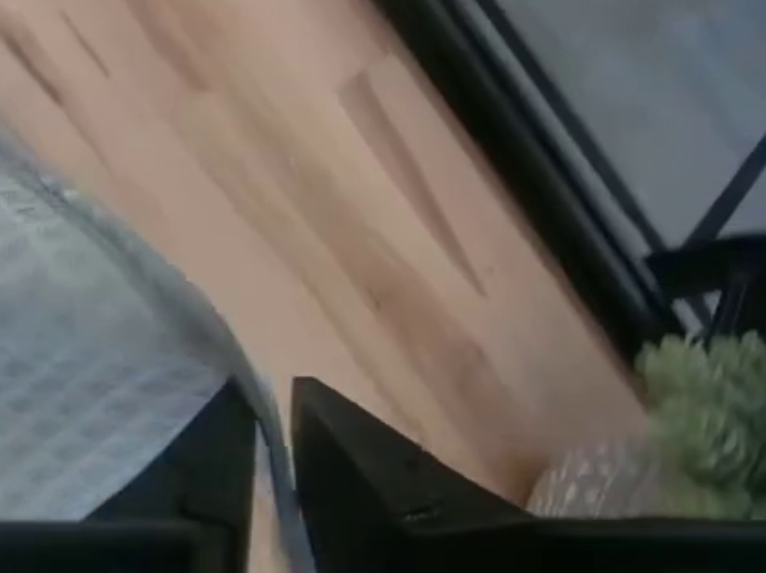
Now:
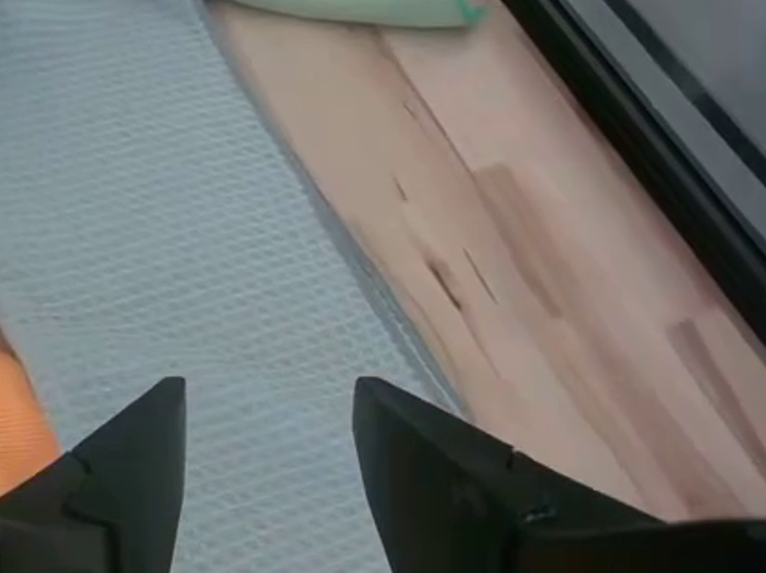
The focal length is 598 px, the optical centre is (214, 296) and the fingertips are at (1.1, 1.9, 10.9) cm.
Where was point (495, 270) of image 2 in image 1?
[107, 34]
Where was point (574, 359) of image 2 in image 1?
[232, 149]
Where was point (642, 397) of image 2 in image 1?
[315, 182]
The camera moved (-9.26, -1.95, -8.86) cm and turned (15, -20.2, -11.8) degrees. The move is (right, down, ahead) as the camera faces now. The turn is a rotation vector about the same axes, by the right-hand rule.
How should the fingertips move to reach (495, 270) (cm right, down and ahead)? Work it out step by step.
In image 1: (107, 34)
Lens distortion: small
Without the rotation = (107, 34) rotated by (-15, 20.2, 11.8) degrees = (357, 209)
Shift in x = 357 - 495 = -138 px
Pixels from centre = 357 - 214 = 143 px
Depth = (focal length * move right - pixels from centre * move ahead) / shift = (598 * (-9.26) - 143 * (-8.86)) / (-138) = (-5537.48 - (-1266.98)) / (-138) = -4270.5 / (-138) = 30.9 cm
Right of the camera = (x - centre x) * depth / focal length = (495 - 214) * 30.9 / 598 = 14.5 cm
Down from the camera = (y - centre y) * depth / focal length = (270 - 296) * 30.9 / 598 = -1.3 cm
From the fingertips = (right, down, depth) - fingertips = (14.5, -1.3, 30.9) - (1.1, 1.9, 10.9) = (13.4, -3.2, 20.0) cm
Between the fingers? no
